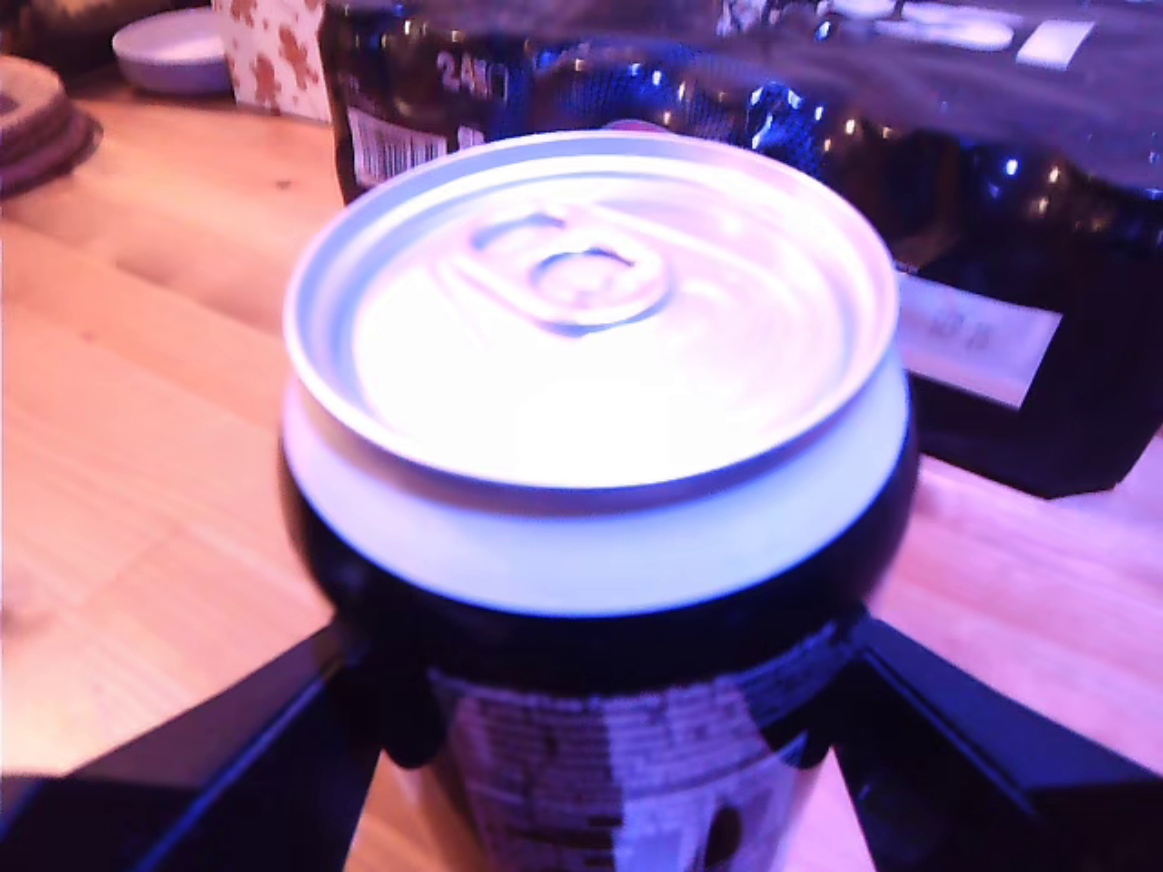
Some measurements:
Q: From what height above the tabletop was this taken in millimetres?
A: 223 mm
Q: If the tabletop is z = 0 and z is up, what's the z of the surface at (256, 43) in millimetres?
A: 49 mm
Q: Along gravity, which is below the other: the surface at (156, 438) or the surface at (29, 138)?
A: The surface at (156, 438)
